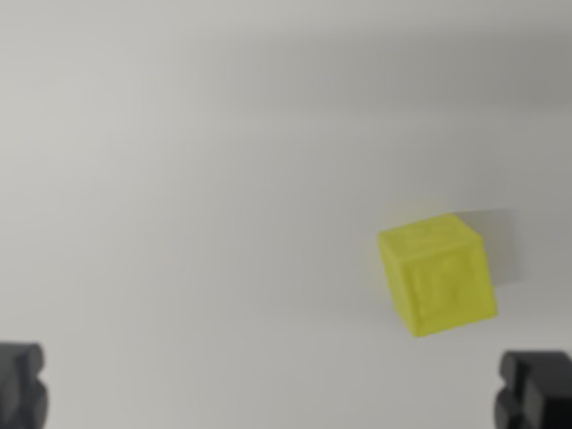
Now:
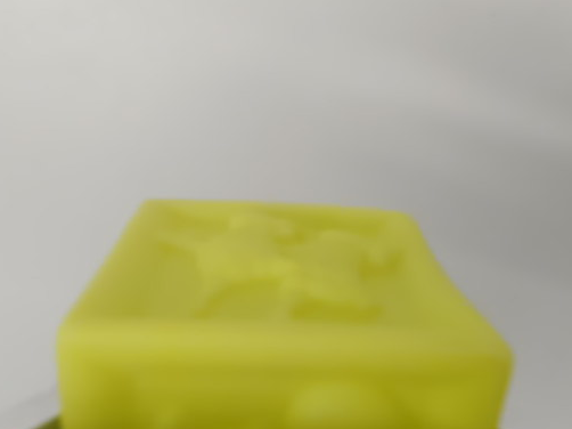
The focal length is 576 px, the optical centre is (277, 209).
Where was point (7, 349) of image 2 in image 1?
out of view
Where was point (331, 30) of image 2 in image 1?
[444, 152]
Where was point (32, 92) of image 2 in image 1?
[211, 289]
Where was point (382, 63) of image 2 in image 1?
[497, 163]
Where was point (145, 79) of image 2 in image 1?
[300, 246]
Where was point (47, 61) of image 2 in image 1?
[216, 260]
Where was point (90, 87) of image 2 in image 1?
[257, 268]
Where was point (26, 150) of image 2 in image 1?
[218, 336]
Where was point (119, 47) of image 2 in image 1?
[271, 229]
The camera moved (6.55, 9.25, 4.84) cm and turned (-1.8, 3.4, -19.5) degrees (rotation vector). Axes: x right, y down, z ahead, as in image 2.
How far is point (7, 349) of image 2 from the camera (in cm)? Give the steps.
Same point in image 1: out of view, so can't triangulate
Estimated depth ≈ 40.5 cm
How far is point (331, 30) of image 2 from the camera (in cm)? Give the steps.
Same point in image 1: (444, 152)
Lens distortion: small
Without the rotation = (444, 152) rotated by (1.8, -3.4, 19.5) degrees = (421, 188)
Parallax in y = 188 − 30 = 158 px
Pixels from centre = 188 − 209 = -21 px
Depth = (focal length × move down − pixels from centre × move ahead) / parallax = (576 × 9.25 − (-21) × 4.84) / 158 = (5328 − (-101.64)) / 158 = 5429.64 / 158 = 34.4 cm
